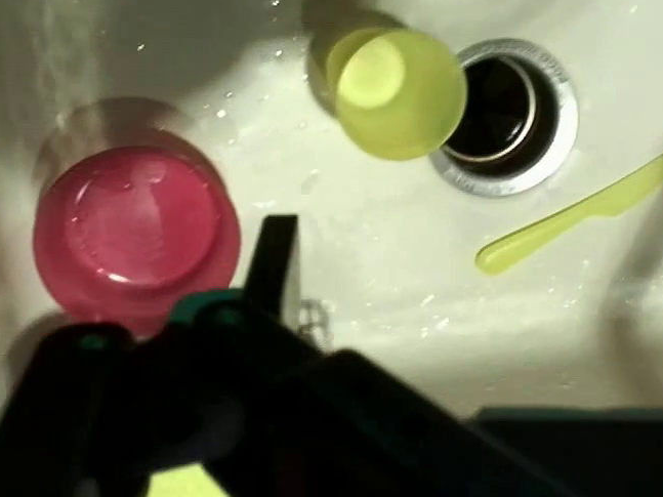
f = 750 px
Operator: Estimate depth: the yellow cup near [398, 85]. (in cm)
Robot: 41.9 centimeters.
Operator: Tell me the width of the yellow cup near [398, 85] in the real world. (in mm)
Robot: 75 millimeters.
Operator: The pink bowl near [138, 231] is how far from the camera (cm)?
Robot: 46.4 centimeters.
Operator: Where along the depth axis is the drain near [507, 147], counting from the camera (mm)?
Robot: 531 millimeters.
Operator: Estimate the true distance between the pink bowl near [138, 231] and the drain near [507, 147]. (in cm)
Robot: 25.6 centimeters.
